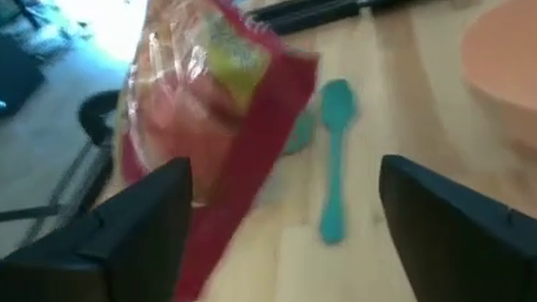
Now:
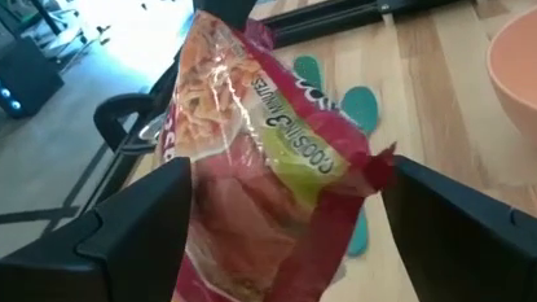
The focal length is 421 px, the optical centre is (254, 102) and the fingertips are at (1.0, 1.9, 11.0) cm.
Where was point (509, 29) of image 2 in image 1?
[480, 20]
